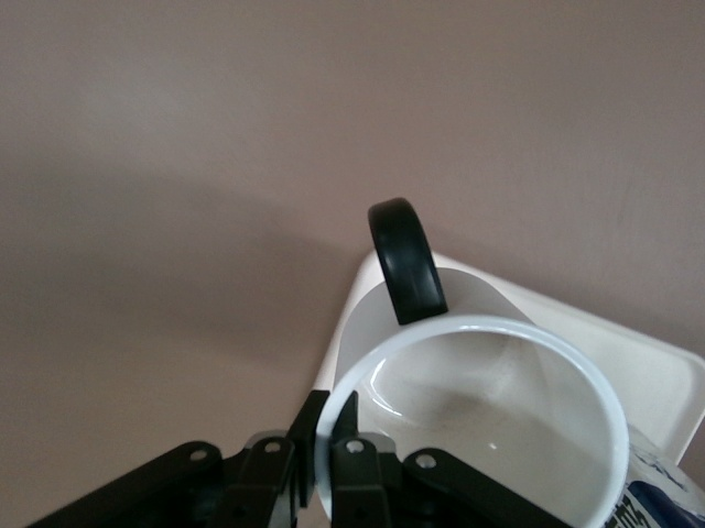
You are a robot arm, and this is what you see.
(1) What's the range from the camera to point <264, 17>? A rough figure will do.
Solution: Maybe 32cm.
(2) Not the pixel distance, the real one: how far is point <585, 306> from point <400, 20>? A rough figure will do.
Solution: About 27cm.
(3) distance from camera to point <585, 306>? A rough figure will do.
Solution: I'd say 35cm.
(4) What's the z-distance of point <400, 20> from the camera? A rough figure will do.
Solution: Maybe 32cm.
